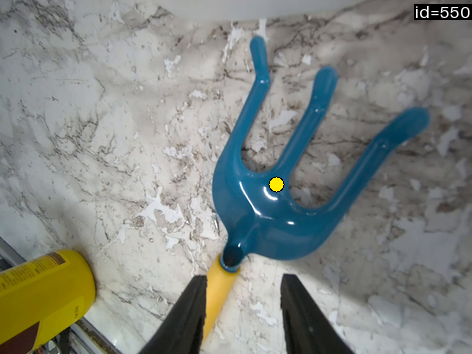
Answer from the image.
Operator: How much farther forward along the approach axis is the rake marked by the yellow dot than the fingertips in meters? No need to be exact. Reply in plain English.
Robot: Projected onto the approach axis, the distance from the fingertips to the rake marked by the yellow dot comes to 0.03 m.
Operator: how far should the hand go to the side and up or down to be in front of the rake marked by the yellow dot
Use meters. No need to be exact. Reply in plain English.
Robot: To line the gripper up with the rake marked by the yellow dot, it should move 0.02 m to the right and 0.04 m up.
